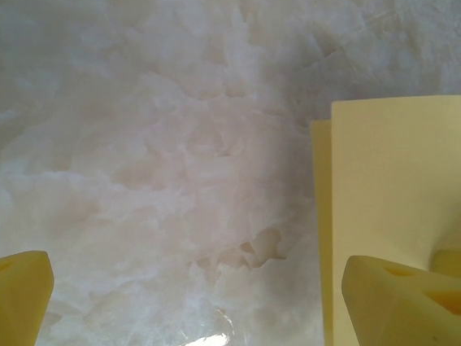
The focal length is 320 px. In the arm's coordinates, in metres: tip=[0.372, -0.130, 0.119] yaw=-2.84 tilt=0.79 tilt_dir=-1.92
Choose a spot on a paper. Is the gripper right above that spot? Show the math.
Paper: pixel (394, 199)
Going straight down, the gripper lands at: (101, 235)
Offset right in the image ≈ 0.148 m
Offset up in the image ≈ 0.021 m
Image right, in the arm's axes = (cos(yaw), sin(yaw)) = (cos(-2.84), sin(-2.84)) = (-0.955, -0.297)
Image up, in the arm's axes = (-sin(yaw), cos(yaw)) = (0.297, -0.955)
Move = offset right * image right + offset up * image up = 0.148 * (-0.955, -0.297) + 0.021 * (0.297, -0.955) = (-0.135, -0.064) m
Goal = tip + move = (0.372, -0.130) + (-0.135, -0.064) = (0.237, -0.194) m
Length of the move = sqrt((-0.135)^2 + (-0.064)^2) = 0.149 m
Lined up (within 0.02 m)? 0.149 >= 0.02, so no
